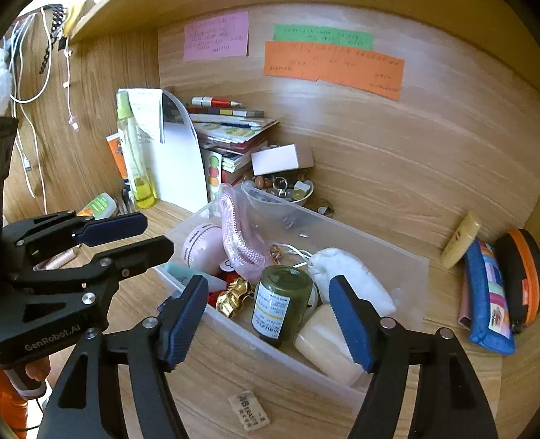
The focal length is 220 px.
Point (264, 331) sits 155mm from the camera.
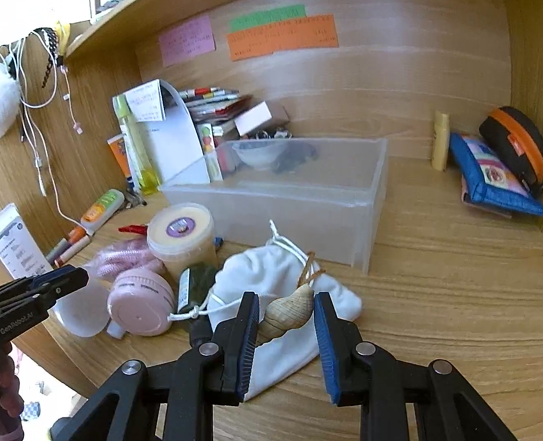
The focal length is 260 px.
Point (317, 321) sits 101mm from the camera.
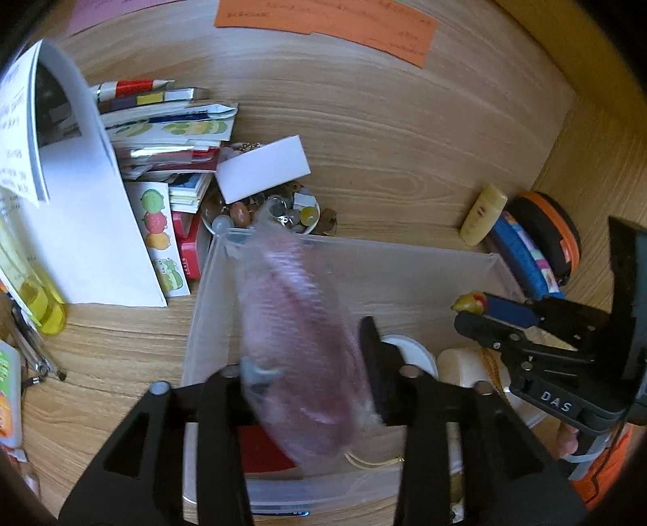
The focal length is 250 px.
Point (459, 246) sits 342mm from the camera.
